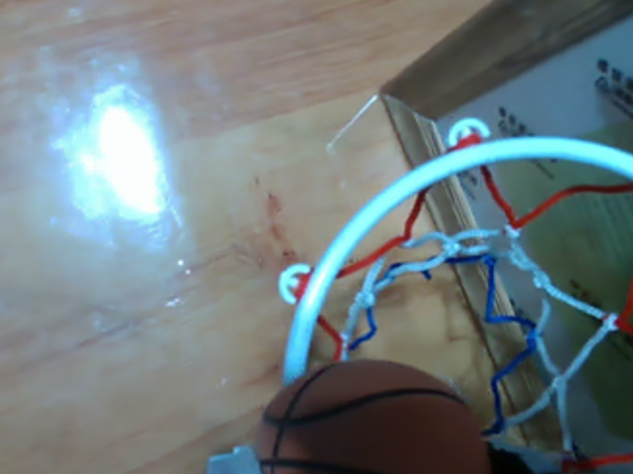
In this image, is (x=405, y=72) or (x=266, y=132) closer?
(x=405, y=72)

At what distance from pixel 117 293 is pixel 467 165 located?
0.910 feet

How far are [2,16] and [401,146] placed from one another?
233 millimetres

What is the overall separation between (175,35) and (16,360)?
202 millimetres

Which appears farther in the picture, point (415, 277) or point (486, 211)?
point (415, 277)

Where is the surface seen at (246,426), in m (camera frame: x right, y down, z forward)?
(-0.039, 0.107, 0.488)

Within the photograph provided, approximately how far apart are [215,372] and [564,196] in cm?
21.6

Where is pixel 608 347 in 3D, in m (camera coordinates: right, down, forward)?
(0.127, 0.049, 0.401)

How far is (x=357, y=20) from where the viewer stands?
50.3 centimetres

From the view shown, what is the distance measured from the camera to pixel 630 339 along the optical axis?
383 millimetres

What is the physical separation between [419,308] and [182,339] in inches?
5.31

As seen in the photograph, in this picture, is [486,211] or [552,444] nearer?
[486,211]

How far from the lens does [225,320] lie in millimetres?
488

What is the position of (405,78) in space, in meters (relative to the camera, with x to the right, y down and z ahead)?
(0.045, -0.082, 0.465)

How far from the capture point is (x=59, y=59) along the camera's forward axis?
18.78 inches

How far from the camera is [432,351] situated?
19.92 inches

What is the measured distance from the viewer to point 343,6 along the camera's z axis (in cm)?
50.2

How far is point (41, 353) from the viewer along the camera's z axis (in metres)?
0.471

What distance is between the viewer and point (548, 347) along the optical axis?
458 millimetres

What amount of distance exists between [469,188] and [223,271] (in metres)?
0.139

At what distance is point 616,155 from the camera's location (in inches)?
10.13
